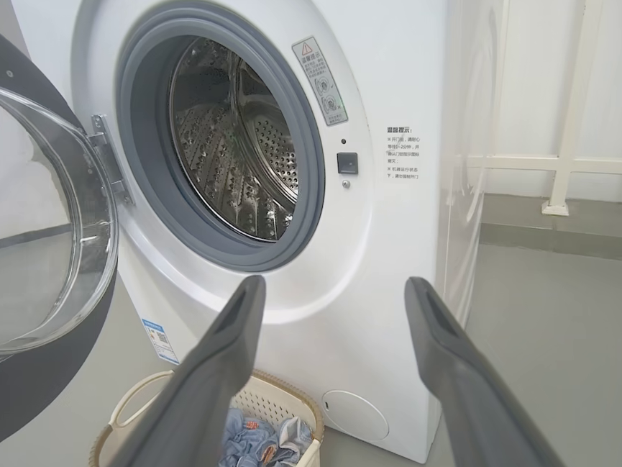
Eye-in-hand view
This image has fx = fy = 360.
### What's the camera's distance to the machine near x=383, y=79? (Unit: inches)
12 in, roughly.

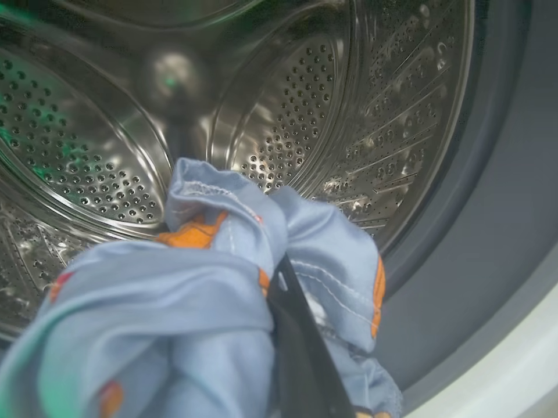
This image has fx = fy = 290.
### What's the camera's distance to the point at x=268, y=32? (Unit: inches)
13 in, roughly.

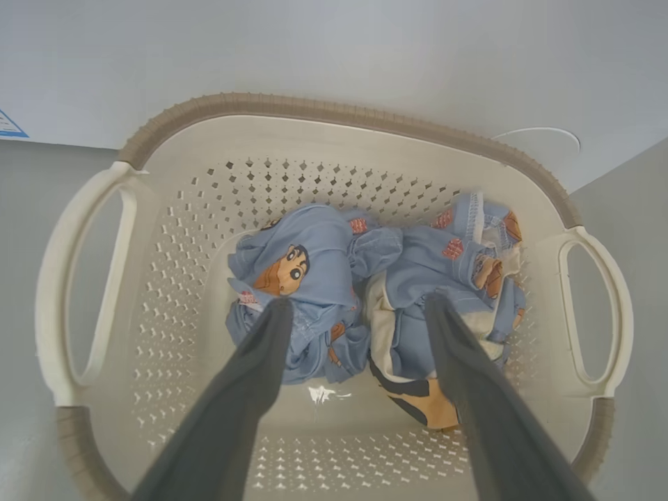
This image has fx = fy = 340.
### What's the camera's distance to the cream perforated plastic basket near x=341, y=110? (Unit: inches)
9 in, roughly.

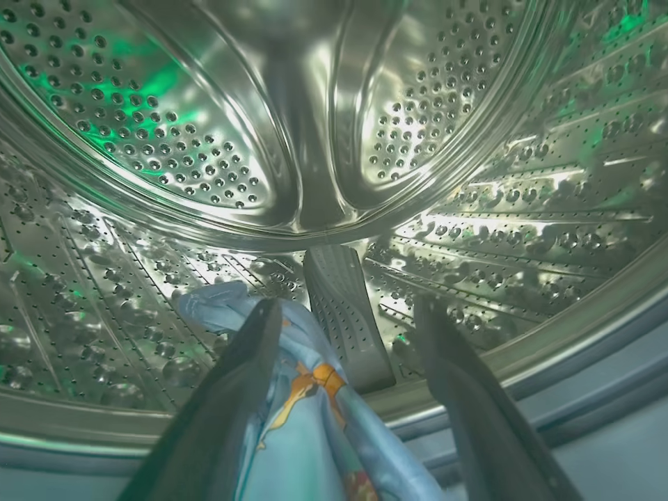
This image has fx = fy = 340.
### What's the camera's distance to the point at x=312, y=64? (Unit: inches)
11 in, roughly.

